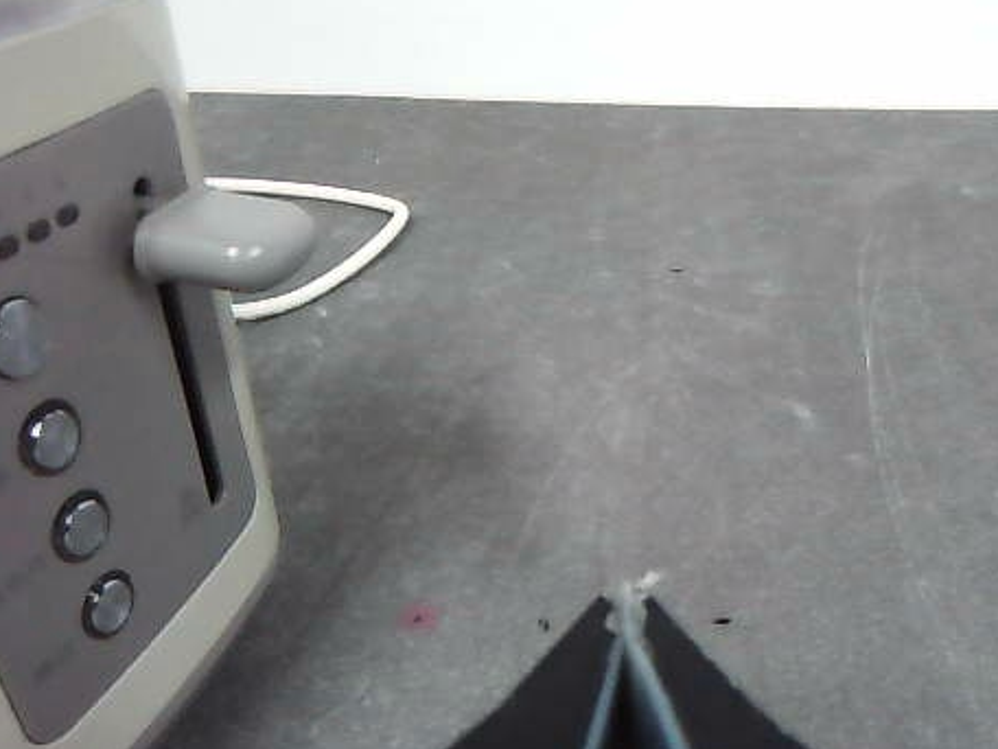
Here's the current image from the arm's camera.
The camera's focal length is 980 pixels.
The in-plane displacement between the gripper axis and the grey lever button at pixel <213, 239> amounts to 82 millimeters to the left and 36 millimeters up.
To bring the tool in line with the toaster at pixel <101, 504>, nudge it left.
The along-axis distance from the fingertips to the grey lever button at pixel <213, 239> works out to 76 millimeters.
